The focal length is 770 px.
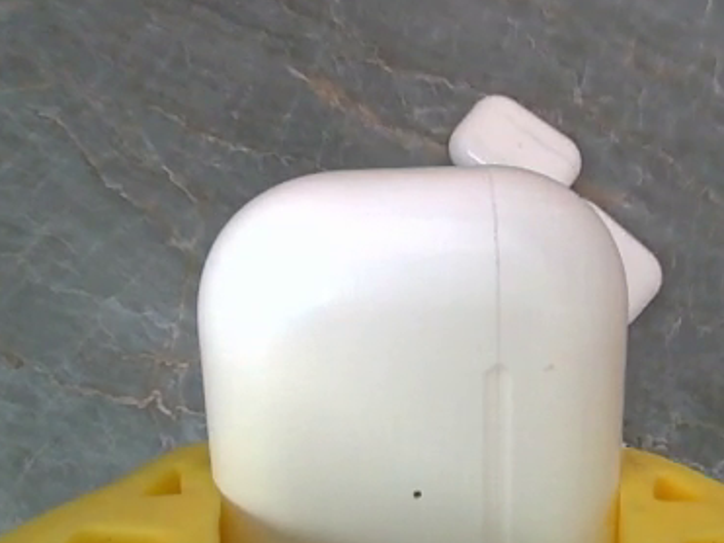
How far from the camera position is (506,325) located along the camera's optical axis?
0.071m

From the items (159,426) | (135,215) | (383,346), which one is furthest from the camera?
(135,215)

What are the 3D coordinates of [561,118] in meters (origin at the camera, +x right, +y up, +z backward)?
(0.101, 0.078, -0.377)

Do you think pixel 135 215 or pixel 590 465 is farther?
pixel 135 215

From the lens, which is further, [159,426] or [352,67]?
[352,67]

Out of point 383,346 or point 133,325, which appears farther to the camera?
point 133,325

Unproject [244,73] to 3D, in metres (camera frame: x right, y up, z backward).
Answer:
(-0.057, 0.098, -0.375)

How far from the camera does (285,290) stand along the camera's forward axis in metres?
0.074

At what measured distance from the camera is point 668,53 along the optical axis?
1.296 ft

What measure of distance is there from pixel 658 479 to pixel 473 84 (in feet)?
1.057

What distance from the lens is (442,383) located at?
0.073 meters

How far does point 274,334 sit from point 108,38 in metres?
0.345

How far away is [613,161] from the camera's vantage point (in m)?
0.371

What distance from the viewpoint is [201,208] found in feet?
1.150

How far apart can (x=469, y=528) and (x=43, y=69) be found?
35.5 centimetres

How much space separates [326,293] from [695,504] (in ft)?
0.141

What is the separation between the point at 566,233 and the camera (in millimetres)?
73

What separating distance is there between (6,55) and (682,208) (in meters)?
0.335

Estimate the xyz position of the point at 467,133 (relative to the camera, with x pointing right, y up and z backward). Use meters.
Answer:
(0.049, 0.064, -0.350)

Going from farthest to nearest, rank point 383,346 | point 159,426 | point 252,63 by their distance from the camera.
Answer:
1. point 252,63
2. point 159,426
3. point 383,346

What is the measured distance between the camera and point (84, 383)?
1.061 ft

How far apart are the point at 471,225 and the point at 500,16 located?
0.355m

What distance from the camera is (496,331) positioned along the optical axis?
7.1cm
